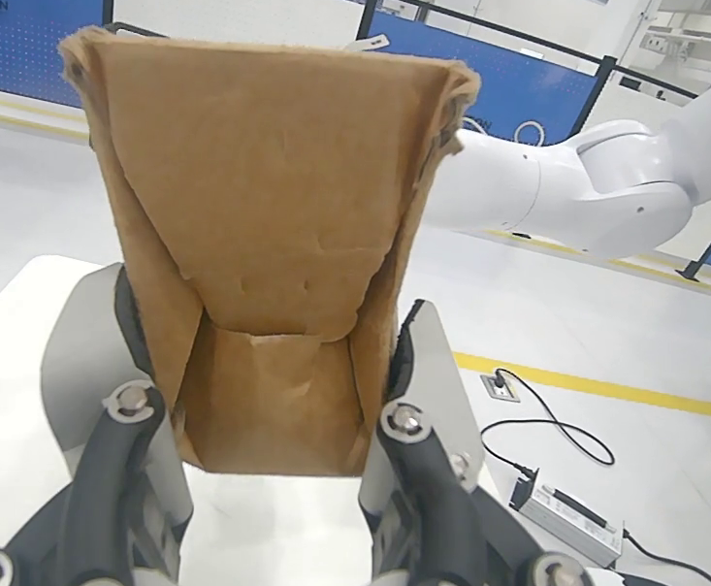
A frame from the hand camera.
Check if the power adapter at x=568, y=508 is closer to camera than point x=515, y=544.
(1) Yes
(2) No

(2) No

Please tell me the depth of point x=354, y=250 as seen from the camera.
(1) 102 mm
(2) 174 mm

(1) 102 mm

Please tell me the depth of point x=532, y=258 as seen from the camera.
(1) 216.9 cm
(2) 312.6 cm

(2) 312.6 cm

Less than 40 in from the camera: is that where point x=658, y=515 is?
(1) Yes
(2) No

(2) No

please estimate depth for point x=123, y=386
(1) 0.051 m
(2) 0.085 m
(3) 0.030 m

(2) 0.085 m

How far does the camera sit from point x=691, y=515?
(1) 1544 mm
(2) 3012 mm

(1) 1544 mm

